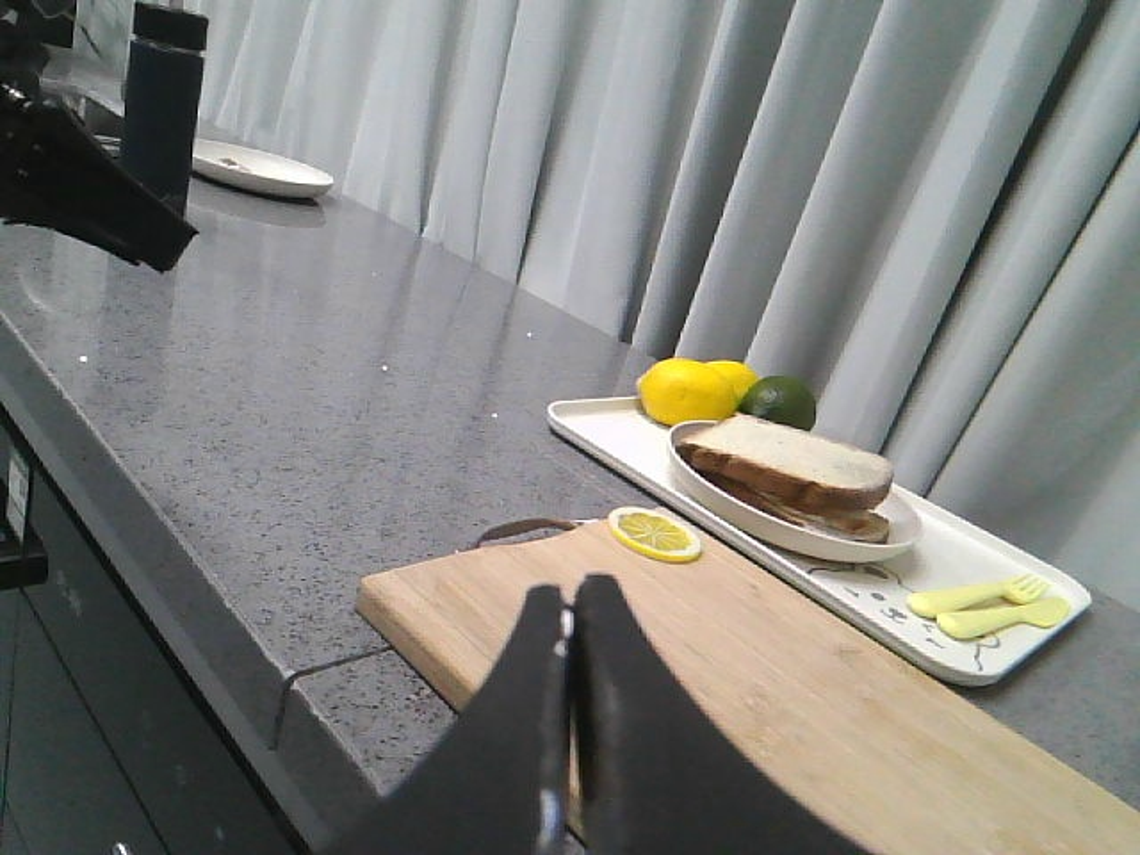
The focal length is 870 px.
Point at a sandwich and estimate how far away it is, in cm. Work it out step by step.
Position in the image: (825, 485)
Opposite edges: (682, 441), (878, 502)
Apparent size = √((878 - 682)² + (502 - 441)²) = 205 px
Actual size ≈ 13.9 cm
Depth = focal length × actual size / apparent size = 870 × 13.9 / 205 = 59.0 cm
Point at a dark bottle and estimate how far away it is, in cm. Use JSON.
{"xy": [168, 43], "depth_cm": 87.7}
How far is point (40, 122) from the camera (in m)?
0.34
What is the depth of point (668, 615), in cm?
44.7
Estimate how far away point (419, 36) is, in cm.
128.0
